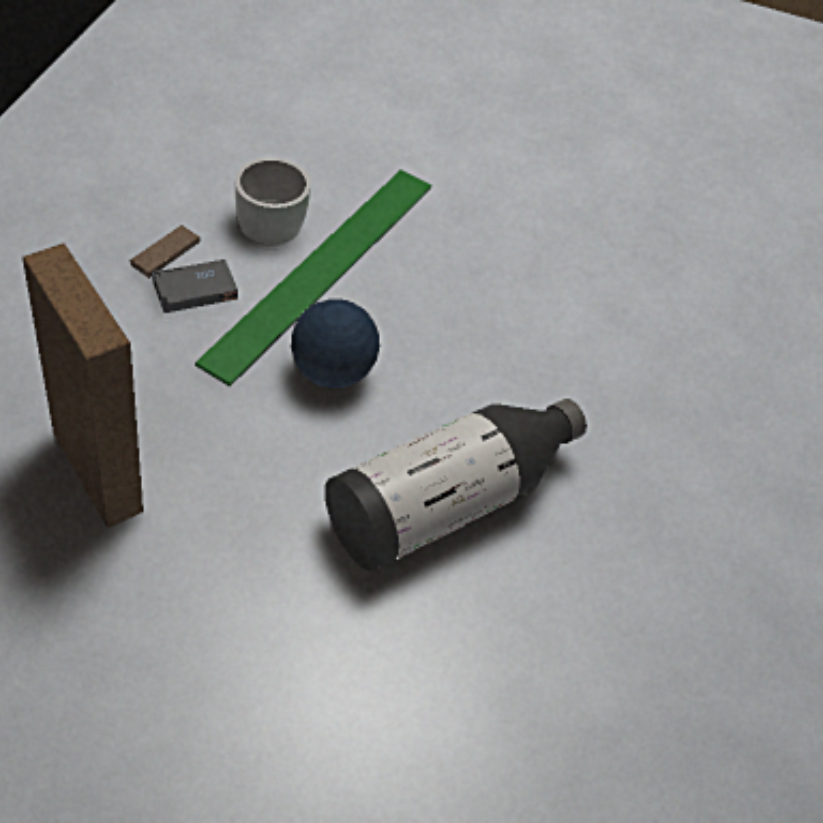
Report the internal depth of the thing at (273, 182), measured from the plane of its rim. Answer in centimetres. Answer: approximately 4.0 cm
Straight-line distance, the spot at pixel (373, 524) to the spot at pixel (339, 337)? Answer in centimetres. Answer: approximately 15.8 cm
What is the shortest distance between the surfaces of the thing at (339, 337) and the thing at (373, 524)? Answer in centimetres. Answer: approximately 7.3 cm
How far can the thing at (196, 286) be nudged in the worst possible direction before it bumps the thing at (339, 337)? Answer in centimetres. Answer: approximately 7.3 cm
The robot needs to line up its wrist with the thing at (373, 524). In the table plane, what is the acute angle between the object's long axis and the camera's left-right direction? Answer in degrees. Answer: approximately 34 degrees
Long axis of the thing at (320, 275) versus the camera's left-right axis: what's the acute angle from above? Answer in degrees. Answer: approximately 58 degrees
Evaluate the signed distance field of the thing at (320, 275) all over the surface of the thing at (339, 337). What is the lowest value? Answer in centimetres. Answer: approximately 2.6 cm
